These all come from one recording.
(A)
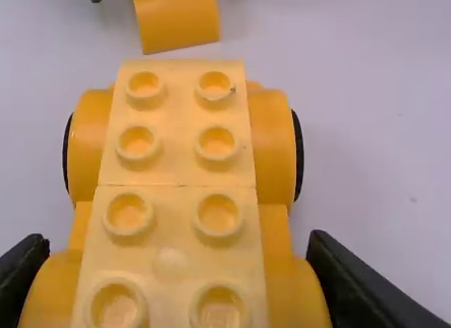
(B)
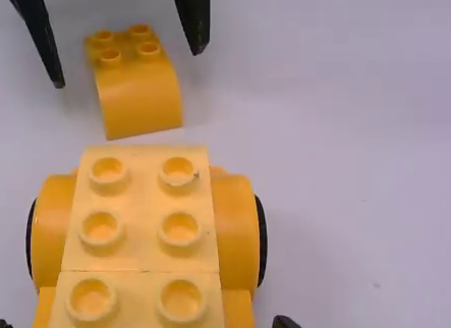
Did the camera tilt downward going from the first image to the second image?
no
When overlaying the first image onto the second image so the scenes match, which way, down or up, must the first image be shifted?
down
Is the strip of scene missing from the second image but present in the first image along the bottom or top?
bottom
